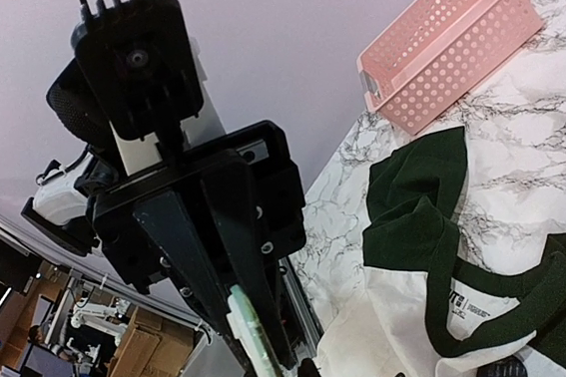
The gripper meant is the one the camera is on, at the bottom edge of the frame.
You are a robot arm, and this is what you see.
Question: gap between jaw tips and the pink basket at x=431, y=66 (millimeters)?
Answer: 426 millimetres

